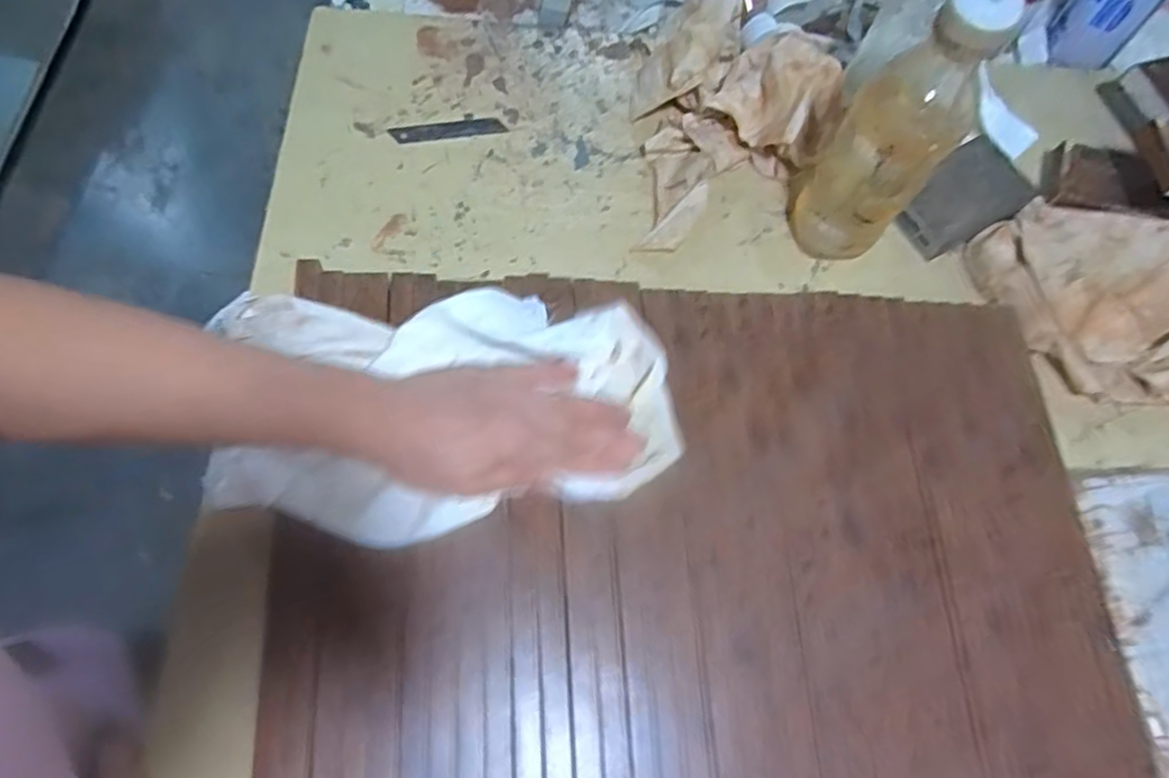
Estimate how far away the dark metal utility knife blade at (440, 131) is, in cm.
59.0
